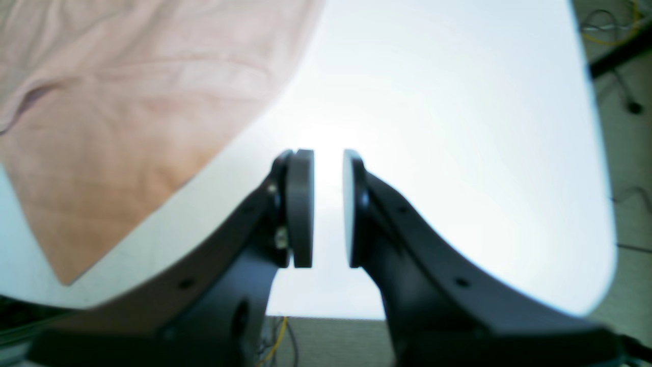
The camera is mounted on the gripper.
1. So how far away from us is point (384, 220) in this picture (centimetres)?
It's 8.0 cm away.
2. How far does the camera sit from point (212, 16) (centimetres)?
About 20.6 cm.
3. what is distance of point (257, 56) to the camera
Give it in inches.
The camera is 8.0 in from point (257, 56).
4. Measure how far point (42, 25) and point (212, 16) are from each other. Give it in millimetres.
That's roughly 144 mm.
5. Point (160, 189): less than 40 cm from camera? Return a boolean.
True
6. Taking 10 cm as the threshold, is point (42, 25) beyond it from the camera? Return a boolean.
True
